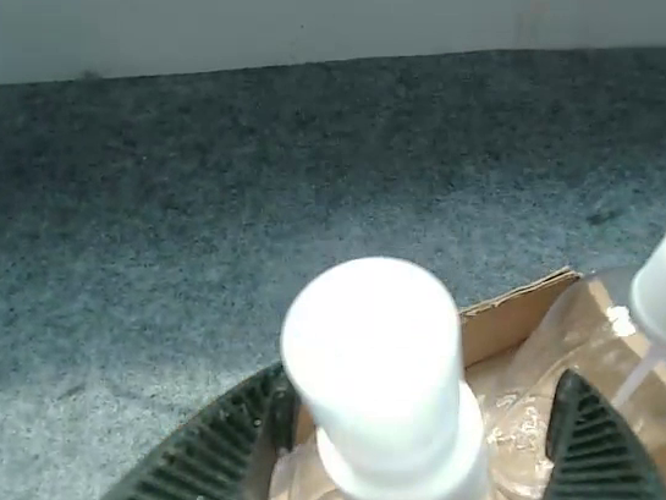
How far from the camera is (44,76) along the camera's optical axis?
297 mm

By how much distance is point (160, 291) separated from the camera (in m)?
0.230

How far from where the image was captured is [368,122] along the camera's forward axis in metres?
0.286

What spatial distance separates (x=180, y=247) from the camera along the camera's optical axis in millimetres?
242

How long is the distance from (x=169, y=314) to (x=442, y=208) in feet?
0.428

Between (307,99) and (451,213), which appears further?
(307,99)

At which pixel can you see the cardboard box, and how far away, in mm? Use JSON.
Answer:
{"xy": [518, 302], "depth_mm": 187}

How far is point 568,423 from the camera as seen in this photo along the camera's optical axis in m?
0.099

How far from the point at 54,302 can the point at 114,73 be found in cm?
13.6

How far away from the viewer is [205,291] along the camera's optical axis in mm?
230

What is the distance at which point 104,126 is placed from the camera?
28.0cm

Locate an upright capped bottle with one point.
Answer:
(372, 366)

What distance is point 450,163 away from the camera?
0.273m

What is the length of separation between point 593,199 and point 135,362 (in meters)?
0.217

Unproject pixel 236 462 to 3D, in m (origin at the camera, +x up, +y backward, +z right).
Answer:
(-0.036, -0.093, -0.016)

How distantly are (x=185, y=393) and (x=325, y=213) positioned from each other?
10.0 cm

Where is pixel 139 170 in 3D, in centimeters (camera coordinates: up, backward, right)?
(3.7, -26.5, -9.1)

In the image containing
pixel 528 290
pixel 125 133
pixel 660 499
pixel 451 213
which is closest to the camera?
pixel 660 499

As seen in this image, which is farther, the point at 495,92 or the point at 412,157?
the point at 495,92
